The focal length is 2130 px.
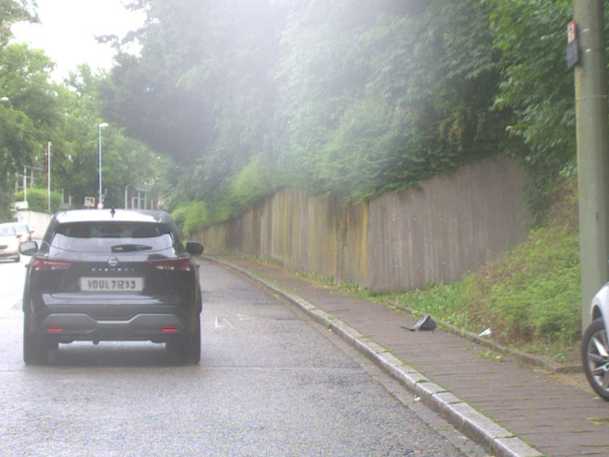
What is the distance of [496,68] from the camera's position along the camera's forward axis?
3254cm

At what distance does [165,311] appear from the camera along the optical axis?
20759mm

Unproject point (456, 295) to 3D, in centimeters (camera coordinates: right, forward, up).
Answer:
(220, 3105, -97)

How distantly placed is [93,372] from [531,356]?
4.27m

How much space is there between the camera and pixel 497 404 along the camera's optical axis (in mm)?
16253

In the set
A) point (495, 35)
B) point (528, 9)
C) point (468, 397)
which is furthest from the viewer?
point (495, 35)

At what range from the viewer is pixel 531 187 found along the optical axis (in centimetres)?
3807

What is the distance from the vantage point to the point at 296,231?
65739 millimetres

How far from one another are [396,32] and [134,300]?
1957 cm

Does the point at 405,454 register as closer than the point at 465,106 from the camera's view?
Yes

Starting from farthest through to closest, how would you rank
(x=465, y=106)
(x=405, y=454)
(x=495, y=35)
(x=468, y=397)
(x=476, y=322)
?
(x=465, y=106) → (x=495, y=35) → (x=476, y=322) → (x=468, y=397) → (x=405, y=454)

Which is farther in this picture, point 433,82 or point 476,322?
point 433,82

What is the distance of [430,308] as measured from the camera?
101ft

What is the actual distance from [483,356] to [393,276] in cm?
1633

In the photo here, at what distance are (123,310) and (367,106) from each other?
2107 centimetres

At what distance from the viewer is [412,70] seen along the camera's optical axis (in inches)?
1341

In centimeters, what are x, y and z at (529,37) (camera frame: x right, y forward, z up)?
(289, 2747, 243)

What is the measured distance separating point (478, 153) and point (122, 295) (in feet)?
59.6

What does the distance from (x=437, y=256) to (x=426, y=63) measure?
506 cm

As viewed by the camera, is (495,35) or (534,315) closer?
(534,315)

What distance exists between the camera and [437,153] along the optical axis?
125ft

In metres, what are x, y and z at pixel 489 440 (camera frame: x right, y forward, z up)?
(1.27, 14.75, -1.45)

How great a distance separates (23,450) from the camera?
1395cm
